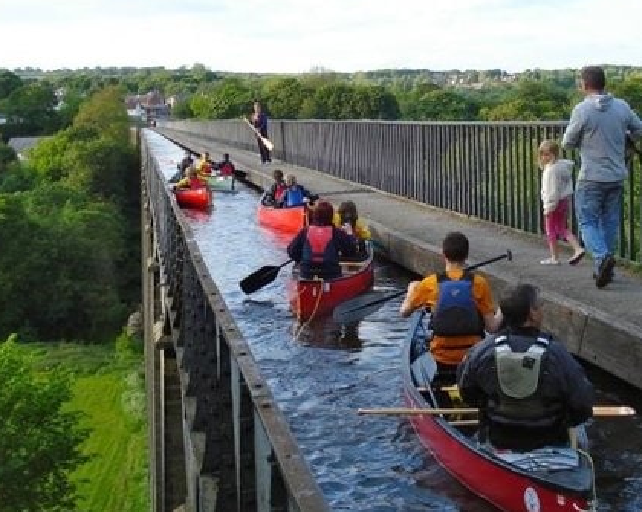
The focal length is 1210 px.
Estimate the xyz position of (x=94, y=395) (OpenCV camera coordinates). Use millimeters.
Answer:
(-8951, 5483, 48227)

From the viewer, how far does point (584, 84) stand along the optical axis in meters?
10.9

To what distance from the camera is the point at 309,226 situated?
1331cm

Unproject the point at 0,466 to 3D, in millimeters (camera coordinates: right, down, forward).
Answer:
(-6747, 4443, 25846)

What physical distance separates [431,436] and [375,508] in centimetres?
65

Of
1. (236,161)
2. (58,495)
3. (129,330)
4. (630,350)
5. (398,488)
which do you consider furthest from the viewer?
(129,330)

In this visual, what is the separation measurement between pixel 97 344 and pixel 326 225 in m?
53.9

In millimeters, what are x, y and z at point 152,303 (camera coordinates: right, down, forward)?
(-3459, 969, 24971)

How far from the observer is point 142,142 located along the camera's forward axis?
251 ft

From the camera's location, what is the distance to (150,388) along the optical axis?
28.0m

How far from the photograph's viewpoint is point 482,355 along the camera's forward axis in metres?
6.56

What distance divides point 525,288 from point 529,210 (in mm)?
9061

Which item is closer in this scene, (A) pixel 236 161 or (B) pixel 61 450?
(B) pixel 61 450

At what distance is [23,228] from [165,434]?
178 feet

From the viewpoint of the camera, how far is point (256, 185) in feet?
107

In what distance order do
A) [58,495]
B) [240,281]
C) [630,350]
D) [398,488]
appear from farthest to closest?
[58,495] > [240,281] > [630,350] > [398,488]

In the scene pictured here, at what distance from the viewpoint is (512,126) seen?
15500 millimetres

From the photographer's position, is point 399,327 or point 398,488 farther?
point 399,327

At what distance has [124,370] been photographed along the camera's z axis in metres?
52.3

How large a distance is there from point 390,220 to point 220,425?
9.80 metres

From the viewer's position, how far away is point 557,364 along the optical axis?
20.9 feet

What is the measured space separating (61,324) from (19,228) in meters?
5.98

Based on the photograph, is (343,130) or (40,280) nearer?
(343,130)
